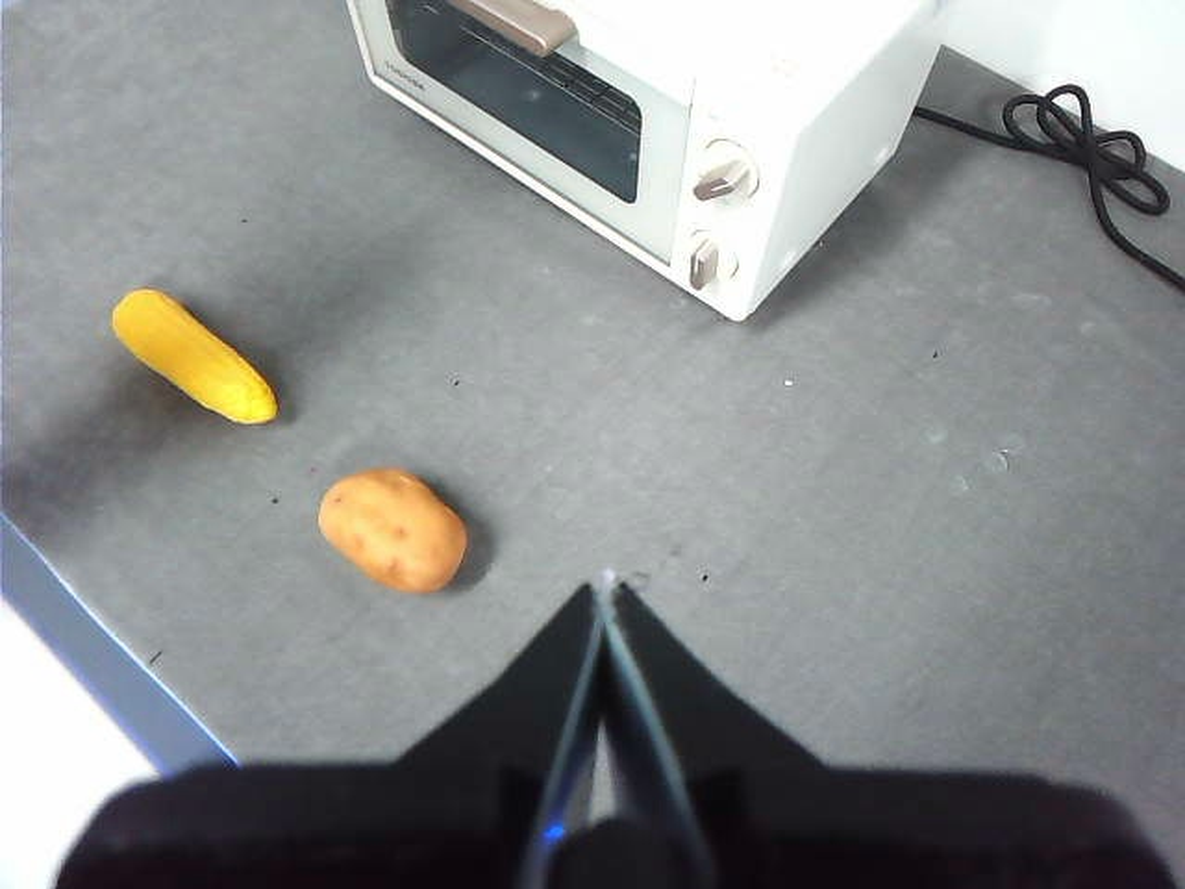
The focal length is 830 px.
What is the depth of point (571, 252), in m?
0.632
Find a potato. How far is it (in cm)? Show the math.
Position in the image: (384, 519)
Edges: (341, 479), (449, 580)
Span in the image = √((449 - 341)² + (580 - 479)²) = 148 px
True span ≈ 8.9 cm
Distance from the camera = focal length · true span / span in the image = 830 · 8.9 / 148 = 49.9 cm
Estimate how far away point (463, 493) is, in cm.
54.5
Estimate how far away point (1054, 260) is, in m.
0.642
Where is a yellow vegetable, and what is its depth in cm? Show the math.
Position in the image: (154, 325)
Edges: (175, 384), (215, 336)
Span in the image = √((215 - 175)² + (384 - 336)²) = 62 px
True span ≈ 4.0 cm
Distance from the camera = focal length · true span / span in the image = 830 · 4.0 / 62 = 53.5 cm
